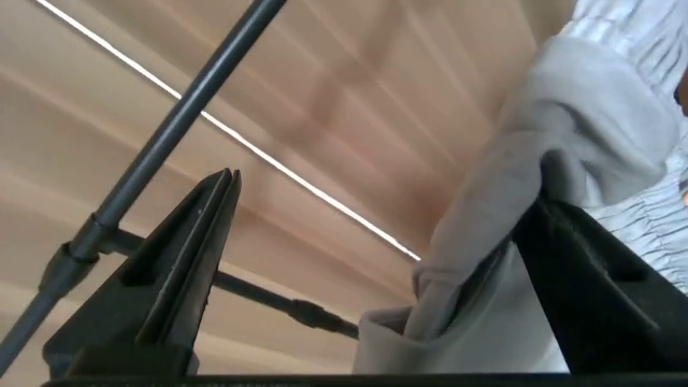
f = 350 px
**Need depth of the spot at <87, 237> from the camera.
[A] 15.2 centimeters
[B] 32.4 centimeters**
B

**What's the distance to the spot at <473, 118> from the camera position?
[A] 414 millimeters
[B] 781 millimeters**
B

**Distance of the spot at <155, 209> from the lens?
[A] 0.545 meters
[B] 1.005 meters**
A

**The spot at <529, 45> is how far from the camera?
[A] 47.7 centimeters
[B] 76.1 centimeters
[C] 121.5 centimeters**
B

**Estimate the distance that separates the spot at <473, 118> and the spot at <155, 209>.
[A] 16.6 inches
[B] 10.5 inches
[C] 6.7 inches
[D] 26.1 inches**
D

